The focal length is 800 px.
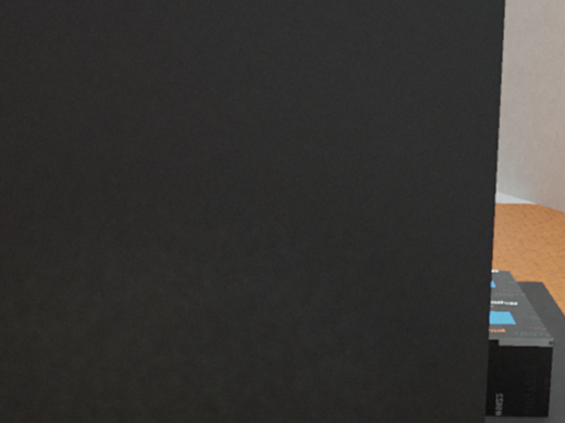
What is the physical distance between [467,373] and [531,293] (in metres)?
0.639

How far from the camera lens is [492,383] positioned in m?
0.670

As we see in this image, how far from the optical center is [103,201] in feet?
1.068

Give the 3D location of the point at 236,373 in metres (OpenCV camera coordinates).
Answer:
(-0.020, 0.073, 0.361)

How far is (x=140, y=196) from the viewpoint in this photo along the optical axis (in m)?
0.330

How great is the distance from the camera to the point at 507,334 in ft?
2.198

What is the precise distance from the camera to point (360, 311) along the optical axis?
1.236 ft

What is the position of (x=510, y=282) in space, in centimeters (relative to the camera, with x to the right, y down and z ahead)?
(23.5, 7.3, 81.5)

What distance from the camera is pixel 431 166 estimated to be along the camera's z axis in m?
0.375

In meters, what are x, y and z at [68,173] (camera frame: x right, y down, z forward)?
(-0.084, -0.015, 0.319)

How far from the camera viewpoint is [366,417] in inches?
15.34

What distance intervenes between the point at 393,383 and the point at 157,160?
0.530ft

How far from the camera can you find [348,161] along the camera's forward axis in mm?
359

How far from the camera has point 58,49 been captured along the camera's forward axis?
308mm

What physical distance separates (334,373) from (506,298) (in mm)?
430

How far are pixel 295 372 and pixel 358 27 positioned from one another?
0.159 meters
